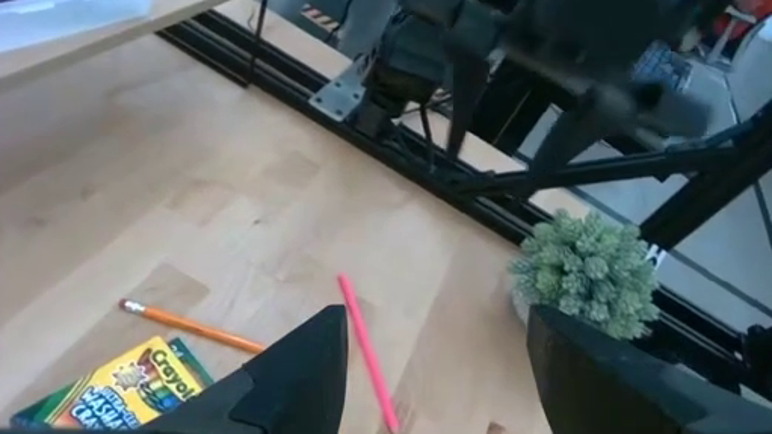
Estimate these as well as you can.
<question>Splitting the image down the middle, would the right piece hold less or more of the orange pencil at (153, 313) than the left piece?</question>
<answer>less</answer>
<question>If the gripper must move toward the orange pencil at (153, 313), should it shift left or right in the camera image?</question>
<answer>left</answer>
